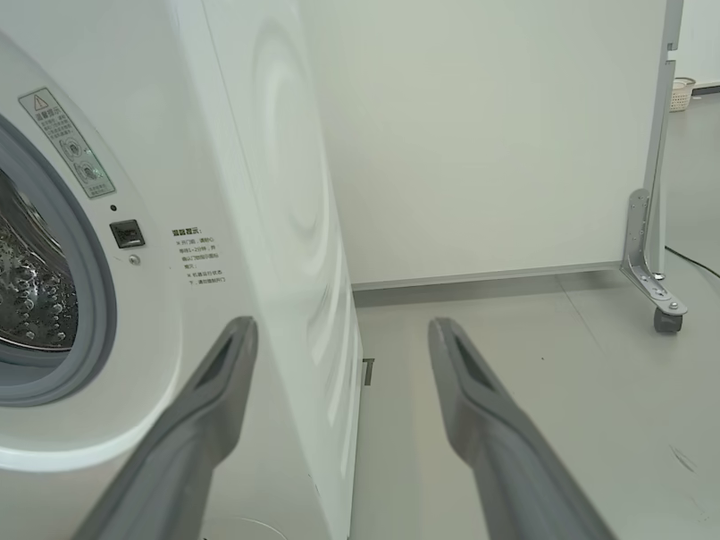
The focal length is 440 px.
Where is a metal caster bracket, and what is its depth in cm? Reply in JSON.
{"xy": [633, 266], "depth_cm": 92.2}
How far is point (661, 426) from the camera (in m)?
0.648
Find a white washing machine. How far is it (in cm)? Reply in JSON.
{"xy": [46, 198], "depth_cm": 33.2}
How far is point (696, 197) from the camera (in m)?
1.320
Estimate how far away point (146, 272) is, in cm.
35.8
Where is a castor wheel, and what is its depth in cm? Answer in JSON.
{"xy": [669, 323], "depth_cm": 80.1}
